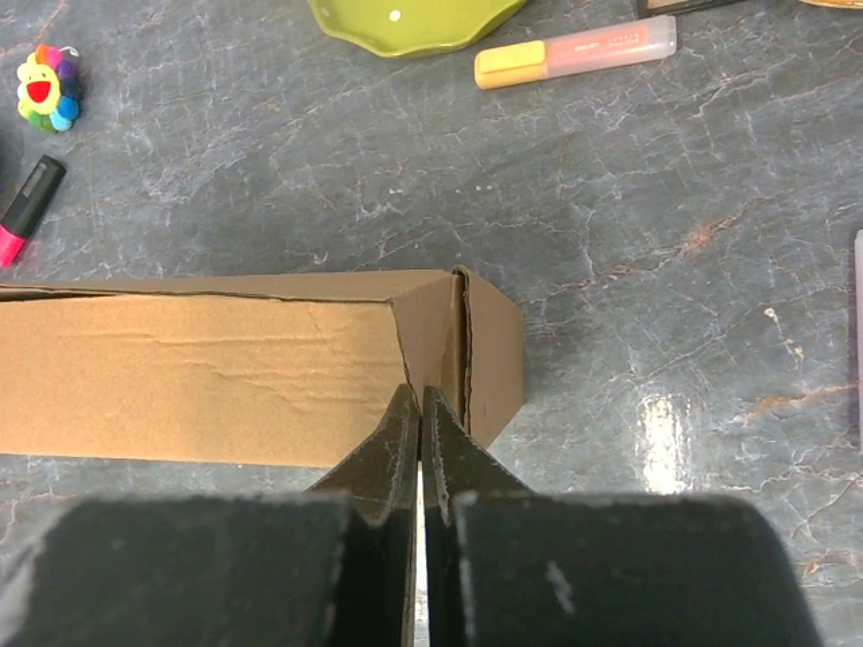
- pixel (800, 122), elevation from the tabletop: 0.0 centimeters.
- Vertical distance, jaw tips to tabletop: 19.2 centimeters.
